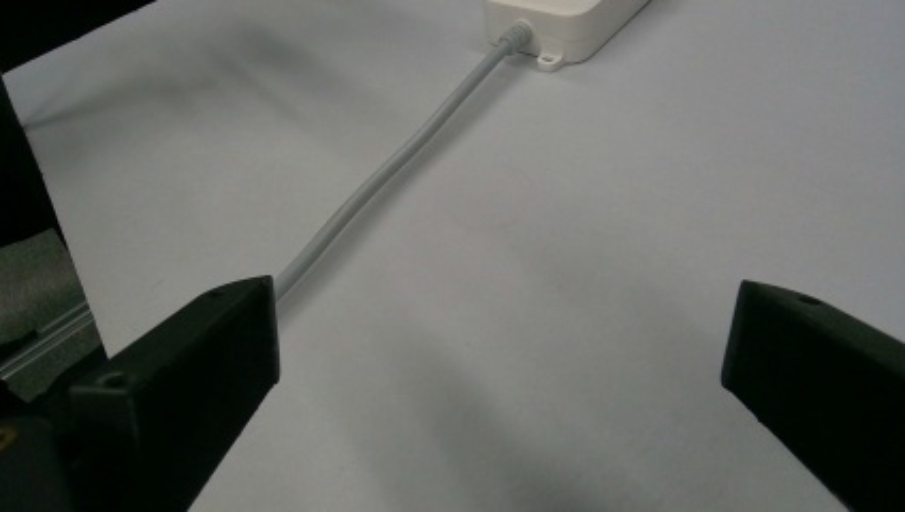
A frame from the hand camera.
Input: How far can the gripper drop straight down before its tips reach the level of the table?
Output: 0.058 m
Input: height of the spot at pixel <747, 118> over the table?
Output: 0.000 m
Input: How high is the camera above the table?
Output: 0.152 m
